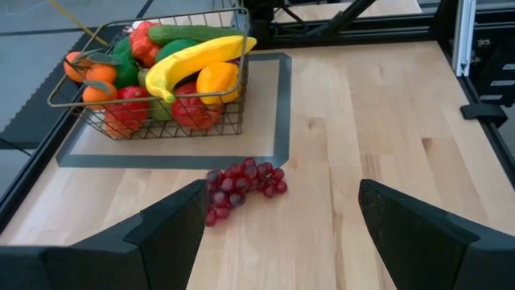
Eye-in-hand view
### Left or right of the gripper: the cucumber at (163, 33)? Format: JSON
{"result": "left"}

### From the wrist camera, does the basket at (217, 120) show up left or right of the gripper? Format: JSON
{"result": "left"}

### Move the end effector until it points at the leaf at (97, 84) — how far in each direction, sideways and vertical? Measure in cm. Roughly is fine. Format: JSON Count right and up as positive.
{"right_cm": -23, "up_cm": 2}

### How far does the hand need to go straight ahead to be even with the leaf at (97, 84)? Measure in cm. Roughly is fine. Format: JSON
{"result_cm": 26}

### With 17 cm more along my pointing direction, would I still be short of the cucumber at (163, 33)? Format: JSON
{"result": true}

### In gripper-forward terms, how far away is the basket from the tips? Measure in cm. Roughly is fine. Format: JSON
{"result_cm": 35}

